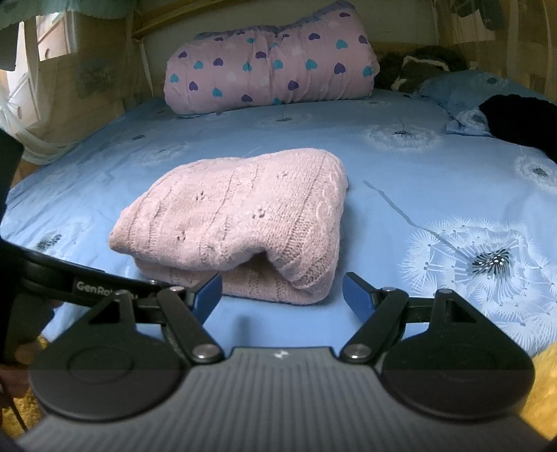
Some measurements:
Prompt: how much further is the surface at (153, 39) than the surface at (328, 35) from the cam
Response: 546 millimeters.

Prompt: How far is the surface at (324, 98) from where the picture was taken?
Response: The camera is 899 millimeters from the surface at (324, 98).

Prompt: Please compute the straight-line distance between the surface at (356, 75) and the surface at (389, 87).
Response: Approximately 361 millimeters.

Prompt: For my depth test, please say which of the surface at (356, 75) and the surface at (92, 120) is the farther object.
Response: the surface at (92, 120)

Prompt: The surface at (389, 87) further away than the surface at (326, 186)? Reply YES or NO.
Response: YES

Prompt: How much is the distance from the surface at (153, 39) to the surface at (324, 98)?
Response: My estimate is 1362 millimeters.

